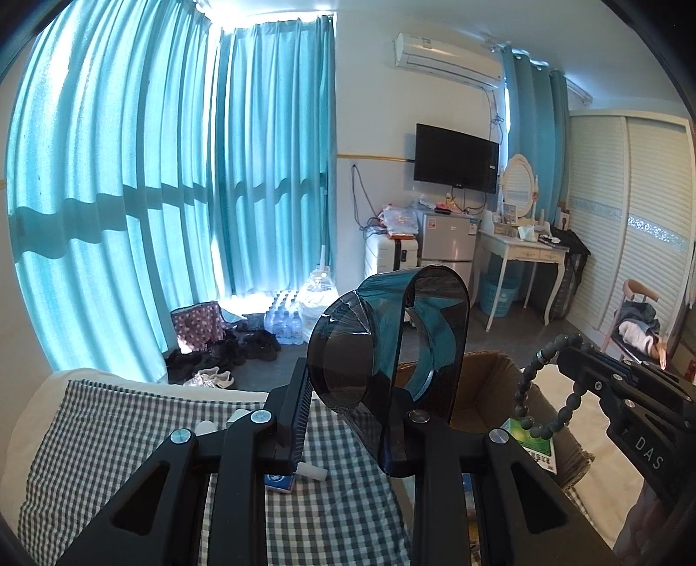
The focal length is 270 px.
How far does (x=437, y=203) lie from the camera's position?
171.0 cm

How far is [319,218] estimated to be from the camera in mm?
1924

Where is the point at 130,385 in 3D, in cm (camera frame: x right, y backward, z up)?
(-47.2, -45.5, -19.8)

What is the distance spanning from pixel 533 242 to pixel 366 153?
1.385 metres

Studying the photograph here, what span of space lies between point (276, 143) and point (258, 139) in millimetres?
146

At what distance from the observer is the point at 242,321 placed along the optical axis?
177.7cm

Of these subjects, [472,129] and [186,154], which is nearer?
[186,154]

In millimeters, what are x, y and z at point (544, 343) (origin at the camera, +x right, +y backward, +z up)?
(1601, -1594, -346)

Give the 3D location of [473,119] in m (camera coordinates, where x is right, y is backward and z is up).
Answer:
(1.050, -1.523, 1.373)

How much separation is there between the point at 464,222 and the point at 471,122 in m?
0.891

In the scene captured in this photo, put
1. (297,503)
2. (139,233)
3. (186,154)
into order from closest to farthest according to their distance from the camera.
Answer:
(297,503) → (139,233) → (186,154)

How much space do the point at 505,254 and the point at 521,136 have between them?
109.3cm

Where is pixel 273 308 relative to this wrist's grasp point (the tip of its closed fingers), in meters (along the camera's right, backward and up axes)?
(-0.404, -1.538, -0.026)

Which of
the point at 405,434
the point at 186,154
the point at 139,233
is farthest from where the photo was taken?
the point at 186,154

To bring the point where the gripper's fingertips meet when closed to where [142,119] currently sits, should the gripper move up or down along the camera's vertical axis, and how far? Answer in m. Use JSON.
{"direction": "up", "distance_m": 0.877}

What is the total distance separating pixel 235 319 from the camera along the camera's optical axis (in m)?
1.798

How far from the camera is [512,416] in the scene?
34.5 cm

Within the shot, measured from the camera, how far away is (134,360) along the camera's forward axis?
0.907 meters

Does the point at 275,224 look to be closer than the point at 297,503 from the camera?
No

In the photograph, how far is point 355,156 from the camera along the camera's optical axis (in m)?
1.683

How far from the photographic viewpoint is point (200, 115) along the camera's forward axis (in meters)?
1.341

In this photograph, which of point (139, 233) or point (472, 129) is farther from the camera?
point (472, 129)

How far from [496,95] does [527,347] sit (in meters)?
2.032

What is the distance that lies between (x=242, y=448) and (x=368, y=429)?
46 mm

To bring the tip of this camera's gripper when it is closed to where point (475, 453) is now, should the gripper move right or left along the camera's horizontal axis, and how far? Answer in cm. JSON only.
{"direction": "right", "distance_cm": 4.1}

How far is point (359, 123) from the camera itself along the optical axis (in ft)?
5.187

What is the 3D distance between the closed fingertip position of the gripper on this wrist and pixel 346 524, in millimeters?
317
